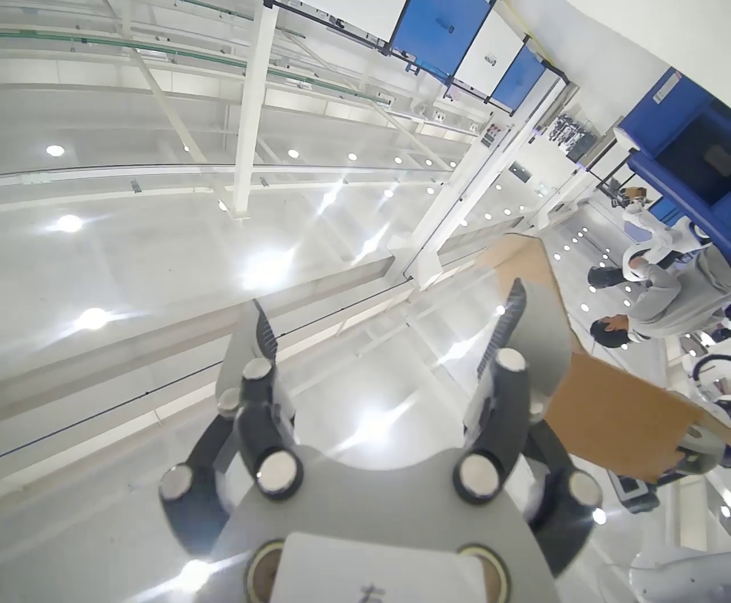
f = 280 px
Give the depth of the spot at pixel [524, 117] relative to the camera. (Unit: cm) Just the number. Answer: 466.5
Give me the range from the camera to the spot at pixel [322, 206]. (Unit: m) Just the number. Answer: 4.864
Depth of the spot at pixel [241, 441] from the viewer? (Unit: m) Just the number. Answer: 0.069
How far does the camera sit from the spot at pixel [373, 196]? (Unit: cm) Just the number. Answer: 537.0
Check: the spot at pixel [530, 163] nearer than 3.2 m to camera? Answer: No.
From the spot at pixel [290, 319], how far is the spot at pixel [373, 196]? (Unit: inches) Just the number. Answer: 114.0
